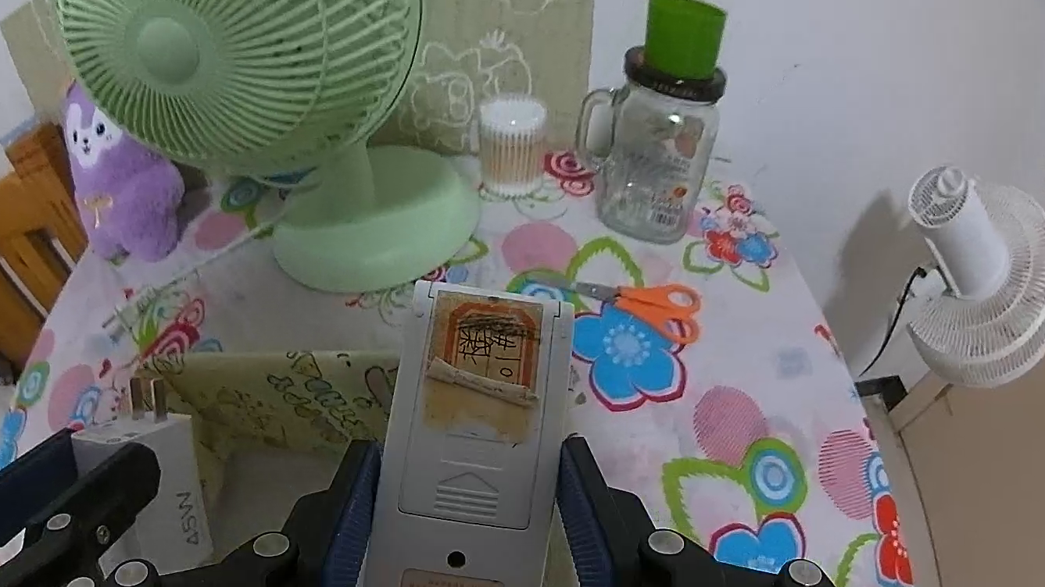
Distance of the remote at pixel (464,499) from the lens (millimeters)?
It's about 109 millimeters away.
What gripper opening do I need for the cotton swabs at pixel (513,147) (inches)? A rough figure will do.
Around 2 inches across.
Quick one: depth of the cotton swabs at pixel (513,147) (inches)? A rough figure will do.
Roughly 14 inches.
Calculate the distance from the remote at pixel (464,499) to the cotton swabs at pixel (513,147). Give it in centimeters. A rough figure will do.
Close to 32 centimeters.
